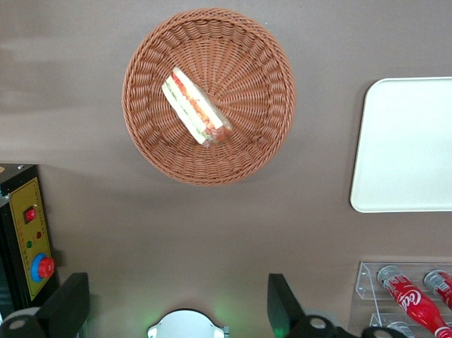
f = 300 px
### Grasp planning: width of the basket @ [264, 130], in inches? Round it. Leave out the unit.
11

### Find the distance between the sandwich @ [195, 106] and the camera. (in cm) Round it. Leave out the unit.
47

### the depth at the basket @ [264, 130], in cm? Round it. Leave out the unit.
56

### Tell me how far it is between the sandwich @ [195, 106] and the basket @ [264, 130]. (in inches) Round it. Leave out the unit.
6

